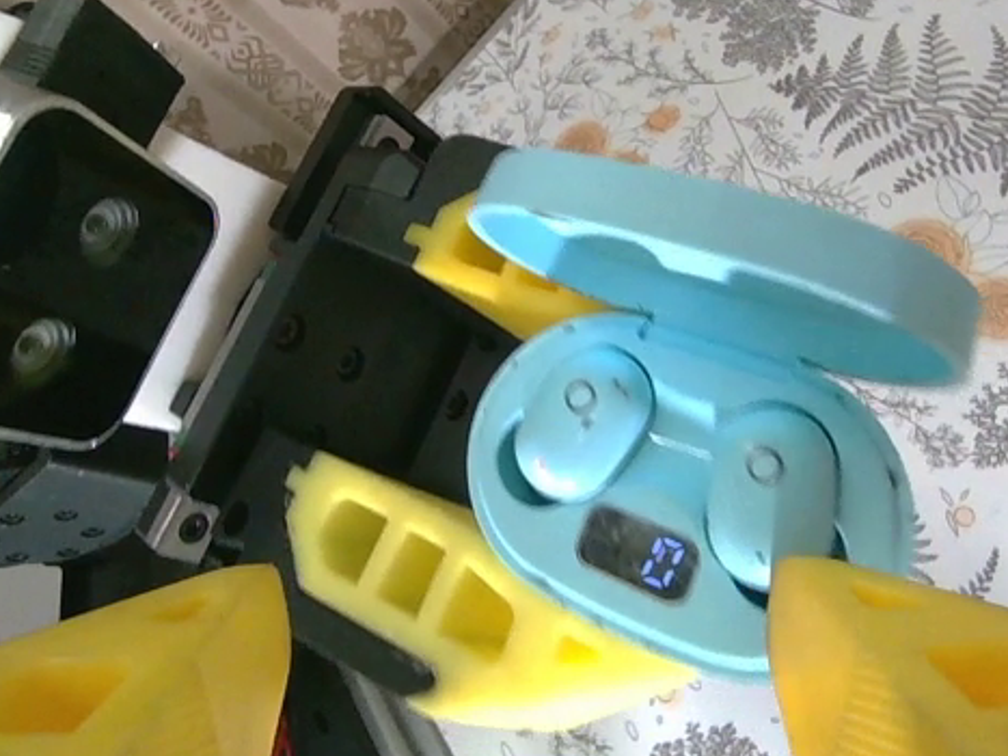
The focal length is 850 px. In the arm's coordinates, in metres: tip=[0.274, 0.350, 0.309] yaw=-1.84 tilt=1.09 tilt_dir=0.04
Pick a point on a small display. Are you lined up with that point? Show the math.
Small display: pixel (635, 554)
Where the gripper would land, going straight down: (580, 621)
Error right in the picture: about 0.008 m
Error up in the picture: about 0.007 m
Picture right, in the arm's axes = (cos(yaw), sin(yaw)) = (cos(-1.84), sin(-1.84)) = (-0.266, -0.964)
Picture up, in the arm's axes = (-sin(yaw), cos(yaw)) = (0.964, -0.266)
Move = error right * picture right + error up * picture up = 0.008 * (-0.266, -0.964) + 0.007 * (0.964, -0.266) = (0.005, -0.010) m
Goal = tip + move = (0.274, 0.350) + (0.005, -0.010) = (0.279, 0.340) m
Length of the move = sqrt(0.005^2 + (-0.010)^2) = 0.011 m
Lined up (within 0.02 m)? 0.011 < 0.02, so yes
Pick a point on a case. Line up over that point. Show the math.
Case: pixel (706, 500)
Where the gripper would land, going straight down: (580, 621)
Error right in the picture: about 0.018 m
Error up in the picture: about 0.012 m
Picture right, in the arm's axes = (cos(yaw), sin(yaw)) = (cos(-1.84), sin(-1.84)) = (-0.266, -0.964)
Picture up, in the arm's axes = (-sin(yaw), cos(yaw)) = (0.964, -0.266)
Move = error right * picture right + error up * picture up = 0.018 * (-0.266, -0.964) + 0.012 * (0.964, -0.266) = (0.007, -0.021) m
Goal = tip + move = (0.274, 0.350) + (0.007, -0.021) = (0.281, 0.329) m
Length of the move = sqrt(0.007^2 + (-0.021)^2) = 0.022 m
Lined up to begin with (within 0.02 m)? 0.022 >= 0.02, so no
